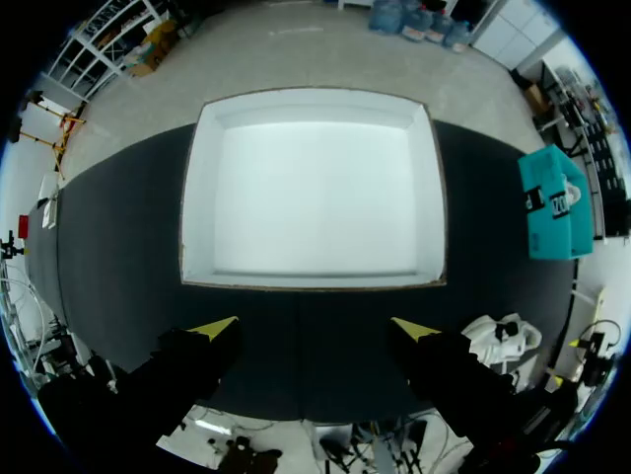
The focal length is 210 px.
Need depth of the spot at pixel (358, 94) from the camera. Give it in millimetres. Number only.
261
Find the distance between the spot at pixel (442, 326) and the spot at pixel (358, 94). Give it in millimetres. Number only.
457
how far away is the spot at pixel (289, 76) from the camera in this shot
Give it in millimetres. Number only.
363
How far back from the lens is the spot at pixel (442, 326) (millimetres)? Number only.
349
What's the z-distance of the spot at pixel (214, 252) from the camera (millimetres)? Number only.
345
